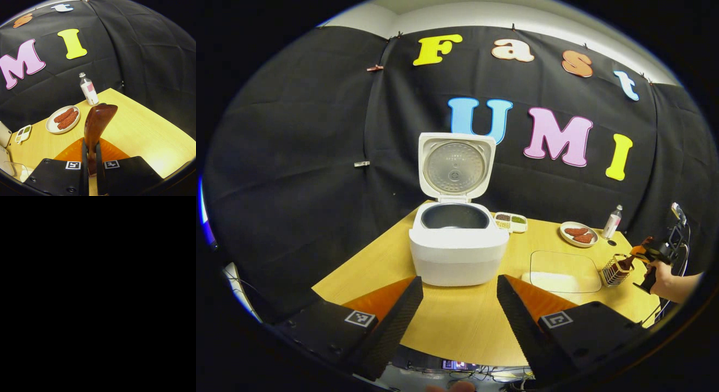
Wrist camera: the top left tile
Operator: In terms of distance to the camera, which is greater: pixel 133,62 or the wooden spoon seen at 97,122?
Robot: pixel 133,62
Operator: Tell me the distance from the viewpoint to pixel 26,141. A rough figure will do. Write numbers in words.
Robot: thirty centimetres
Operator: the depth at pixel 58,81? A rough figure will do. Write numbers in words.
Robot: fifty-six centimetres
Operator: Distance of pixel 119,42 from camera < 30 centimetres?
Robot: no
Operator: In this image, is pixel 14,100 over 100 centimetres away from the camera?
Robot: no
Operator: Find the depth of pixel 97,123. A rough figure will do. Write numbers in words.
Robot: nine centimetres
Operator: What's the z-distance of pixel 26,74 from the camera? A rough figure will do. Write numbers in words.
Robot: forty-three centimetres
